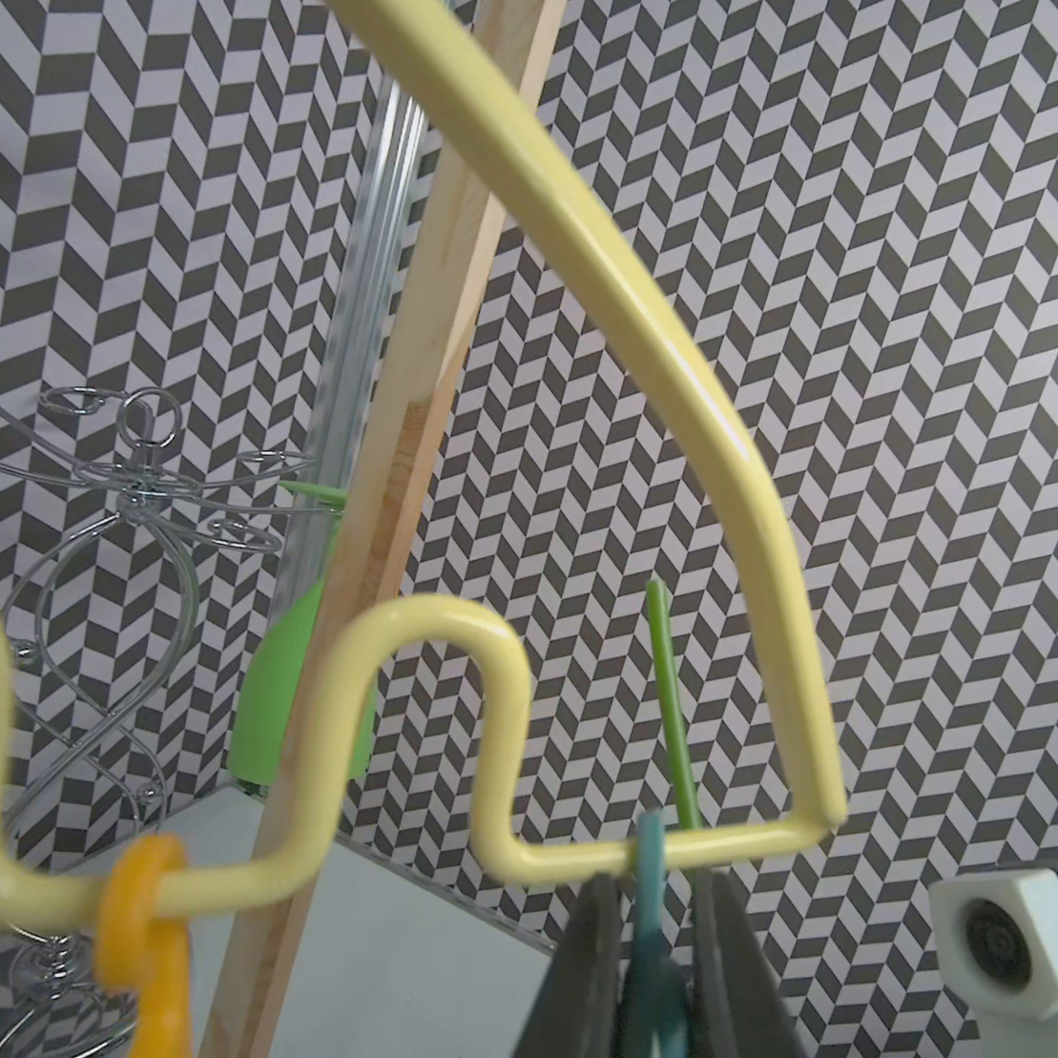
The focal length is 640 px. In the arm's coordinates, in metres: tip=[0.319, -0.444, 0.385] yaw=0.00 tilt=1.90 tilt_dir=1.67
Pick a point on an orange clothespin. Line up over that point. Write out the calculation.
Orange clothespin: at (140, 935)
Where the gripper would land: (623, 888)
Error right in the image ≈ -0.057 m
Error up in the image ≈ -0.019 m
Image right, in the arm's axes = (cos(yaw), sin(yaw)) = (cos(0.00), sin(0.00)) = (1.000, 0.000)
Image up, in the arm's axes = (-sin(yaw), cos(yaw)) = (0.000, 1.000)
Move = error right × image right + error up × image up = -0.057 × (1.000, 0.000) + (-0.019) × (0.000, 1.000) = (-0.057, -0.019) m
Target = tip + move = (0.319, -0.444) + (-0.057, -0.019) = (0.262, -0.463) m
Length of the move = √((-0.057)² + (-0.019)²) = 0.060 m
Lined up already (within 0.02 m)? 0.060 ≥ 0.02, so no
